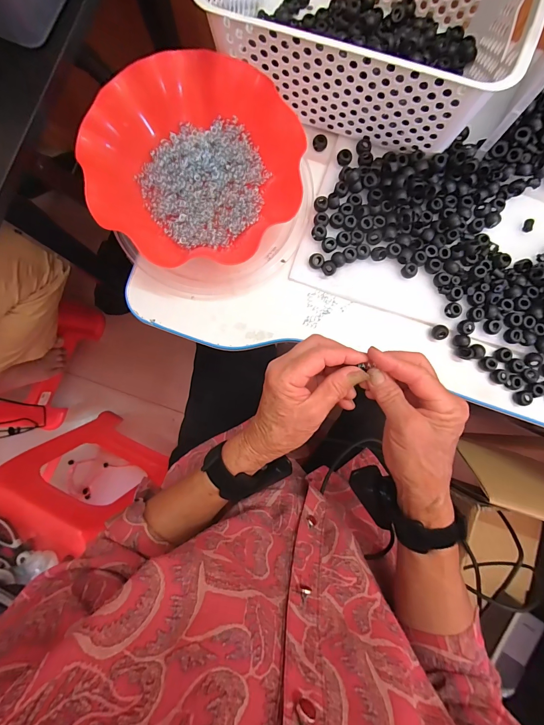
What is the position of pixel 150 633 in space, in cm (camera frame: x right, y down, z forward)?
(-7.6, 16.9, 19.8)

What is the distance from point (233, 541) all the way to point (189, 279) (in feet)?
0.933

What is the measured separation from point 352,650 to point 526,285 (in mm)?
402

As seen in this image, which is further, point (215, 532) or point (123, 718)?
point (215, 532)

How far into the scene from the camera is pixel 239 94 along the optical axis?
34.1 cm

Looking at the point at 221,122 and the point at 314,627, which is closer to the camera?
the point at 314,627

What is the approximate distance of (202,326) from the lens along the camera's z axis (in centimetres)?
37.6

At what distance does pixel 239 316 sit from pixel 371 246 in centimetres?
17.6

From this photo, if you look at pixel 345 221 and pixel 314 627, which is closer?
pixel 314 627

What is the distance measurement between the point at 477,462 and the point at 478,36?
54.3 centimetres

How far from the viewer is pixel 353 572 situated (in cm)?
29.4

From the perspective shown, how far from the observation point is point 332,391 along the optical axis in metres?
0.285

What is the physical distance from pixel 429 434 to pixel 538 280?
0.246 meters

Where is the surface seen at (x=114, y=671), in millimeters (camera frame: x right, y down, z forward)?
(-88, 172, 177)

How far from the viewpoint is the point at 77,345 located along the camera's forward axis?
0.965m

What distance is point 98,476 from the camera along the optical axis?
100.9cm

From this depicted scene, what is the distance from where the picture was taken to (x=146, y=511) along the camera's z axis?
1.051 ft

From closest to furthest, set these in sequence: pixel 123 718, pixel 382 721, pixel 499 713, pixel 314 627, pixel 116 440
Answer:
pixel 123 718 → pixel 382 721 → pixel 314 627 → pixel 499 713 → pixel 116 440

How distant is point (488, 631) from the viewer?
0.521m

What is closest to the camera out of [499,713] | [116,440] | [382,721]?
[382,721]

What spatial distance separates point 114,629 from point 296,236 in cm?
38.3

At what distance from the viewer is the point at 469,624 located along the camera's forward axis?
293 millimetres

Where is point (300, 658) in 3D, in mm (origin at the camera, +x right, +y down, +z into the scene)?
(19, 193, 208)
